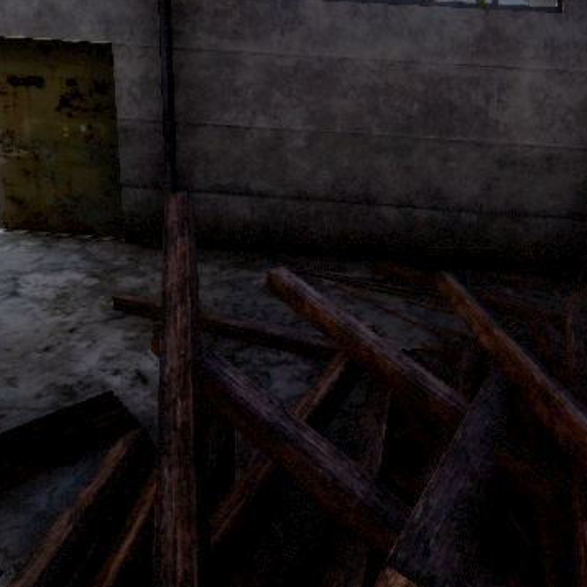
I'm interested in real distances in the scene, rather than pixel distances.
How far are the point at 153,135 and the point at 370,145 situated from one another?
13.6ft

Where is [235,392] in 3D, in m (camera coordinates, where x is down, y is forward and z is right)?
(0.69, 4.19, -0.40)

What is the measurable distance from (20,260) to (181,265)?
21.7 feet

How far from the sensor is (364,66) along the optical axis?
8.81m

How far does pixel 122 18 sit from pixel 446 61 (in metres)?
5.90

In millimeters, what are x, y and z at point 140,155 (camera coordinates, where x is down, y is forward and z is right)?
(-2726, 10328, -2920)

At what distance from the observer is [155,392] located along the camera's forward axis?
260 inches

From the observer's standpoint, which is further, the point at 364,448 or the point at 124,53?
the point at 124,53

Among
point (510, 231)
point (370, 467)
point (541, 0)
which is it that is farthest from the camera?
point (541, 0)

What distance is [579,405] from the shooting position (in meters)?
3.65

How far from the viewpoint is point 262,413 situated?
13.2 feet

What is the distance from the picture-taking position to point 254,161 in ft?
32.6

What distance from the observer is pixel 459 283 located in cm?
645

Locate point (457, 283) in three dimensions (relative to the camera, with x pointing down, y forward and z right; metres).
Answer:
(-0.14, 6.42, 2.06)

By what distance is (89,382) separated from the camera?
268 inches

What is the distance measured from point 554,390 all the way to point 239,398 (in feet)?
7.57

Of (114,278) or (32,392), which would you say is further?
(114,278)

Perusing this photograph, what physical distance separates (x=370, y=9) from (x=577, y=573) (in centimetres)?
839

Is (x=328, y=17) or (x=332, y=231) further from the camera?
(x=332, y=231)

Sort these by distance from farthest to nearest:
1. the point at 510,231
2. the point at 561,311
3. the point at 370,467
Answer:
the point at 510,231 → the point at 561,311 → the point at 370,467

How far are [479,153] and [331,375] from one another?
235 inches

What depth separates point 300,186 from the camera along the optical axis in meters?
9.97

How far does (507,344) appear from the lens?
4604 mm
